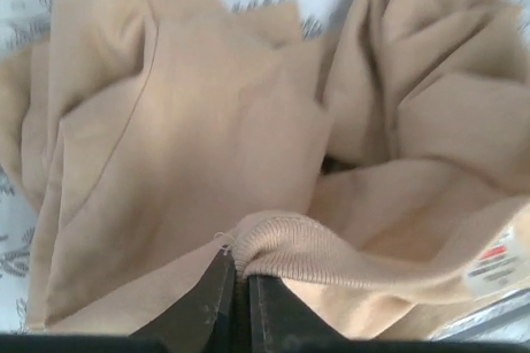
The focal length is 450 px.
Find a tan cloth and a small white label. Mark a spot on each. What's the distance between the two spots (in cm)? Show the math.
Tan cloth: pixel (155, 128), depth ≈ 18.9 cm
Small white label: pixel (502, 266), depth ≈ 16.3 cm
Difference in the image plane ≈ 14.4 cm
Depth difference = 18.9 - 16.3 = 2.6 cm
Straight-line distance = √(difference in the image plane² + depth difference²) = √(14.4² + 2.6²) = 14.6 cm
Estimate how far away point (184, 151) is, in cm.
19.8
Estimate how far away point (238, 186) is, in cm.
20.3
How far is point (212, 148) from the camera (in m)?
0.202
